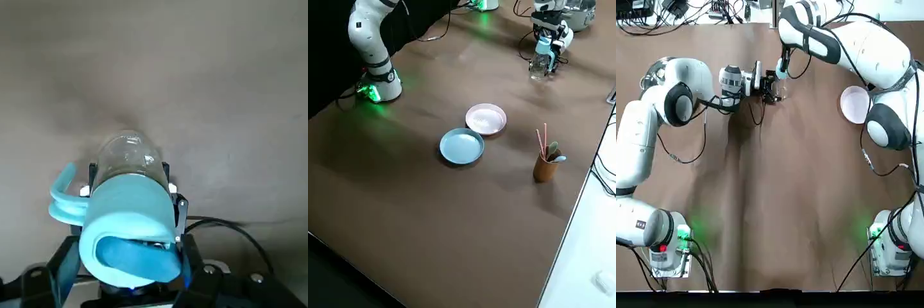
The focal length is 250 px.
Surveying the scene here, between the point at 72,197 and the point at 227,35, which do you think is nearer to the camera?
the point at 72,197

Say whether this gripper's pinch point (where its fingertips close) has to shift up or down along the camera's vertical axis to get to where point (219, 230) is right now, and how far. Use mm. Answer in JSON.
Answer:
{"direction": "down", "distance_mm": 61}

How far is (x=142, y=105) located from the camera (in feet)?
1.046

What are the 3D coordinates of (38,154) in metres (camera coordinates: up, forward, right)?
(-0.001, 0.325, -0.154)

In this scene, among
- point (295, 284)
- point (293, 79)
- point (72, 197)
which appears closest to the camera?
point (72, 197)

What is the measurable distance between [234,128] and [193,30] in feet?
0.441

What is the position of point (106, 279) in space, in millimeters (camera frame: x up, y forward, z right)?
(-75, 146, -28)

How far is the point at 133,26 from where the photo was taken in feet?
0.961

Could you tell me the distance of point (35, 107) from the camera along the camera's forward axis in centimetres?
30.9

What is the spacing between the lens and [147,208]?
0.463ft

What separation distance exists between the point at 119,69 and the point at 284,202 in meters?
0.302

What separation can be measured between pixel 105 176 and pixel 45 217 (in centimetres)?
21.8

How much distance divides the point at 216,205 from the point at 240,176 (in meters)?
0.054

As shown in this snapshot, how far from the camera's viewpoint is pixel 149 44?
300mm

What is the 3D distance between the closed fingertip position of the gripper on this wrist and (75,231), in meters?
0.167

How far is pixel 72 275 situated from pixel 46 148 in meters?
0.230

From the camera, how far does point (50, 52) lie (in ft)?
0.963

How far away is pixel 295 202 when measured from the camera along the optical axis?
0.374 metres

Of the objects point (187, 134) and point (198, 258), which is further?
point (187, 134)

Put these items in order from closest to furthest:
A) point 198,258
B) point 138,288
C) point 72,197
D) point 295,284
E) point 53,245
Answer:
point 198,258
point 72,197
point 138,288
point 53,245
point 295,284

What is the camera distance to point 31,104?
0.308 m

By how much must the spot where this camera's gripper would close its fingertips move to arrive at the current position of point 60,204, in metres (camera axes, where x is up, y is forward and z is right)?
(0.019, 0.022, -0.053)

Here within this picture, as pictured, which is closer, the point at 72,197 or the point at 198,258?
the point at 198,258

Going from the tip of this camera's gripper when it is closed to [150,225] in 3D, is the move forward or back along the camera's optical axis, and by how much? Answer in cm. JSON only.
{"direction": "back", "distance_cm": 2.0}

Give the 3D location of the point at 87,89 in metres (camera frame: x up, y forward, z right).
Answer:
(0.081, 0.308, -0.084)

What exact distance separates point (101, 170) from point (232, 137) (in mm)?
199

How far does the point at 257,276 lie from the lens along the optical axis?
9.9 centimetres
